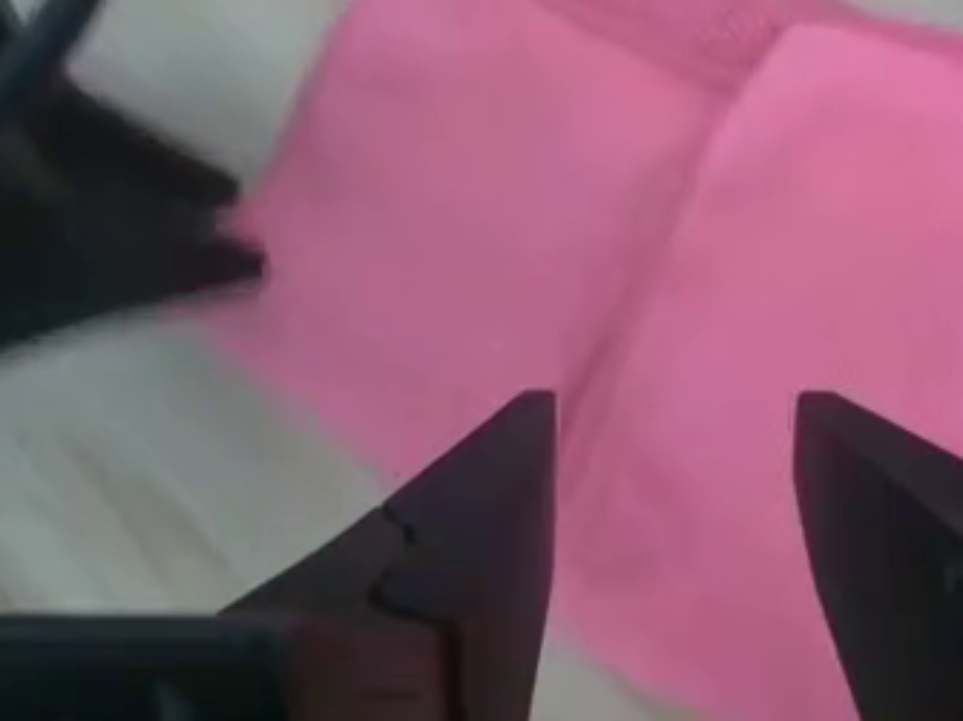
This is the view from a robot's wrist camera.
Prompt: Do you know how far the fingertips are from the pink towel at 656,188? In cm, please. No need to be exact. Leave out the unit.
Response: 13

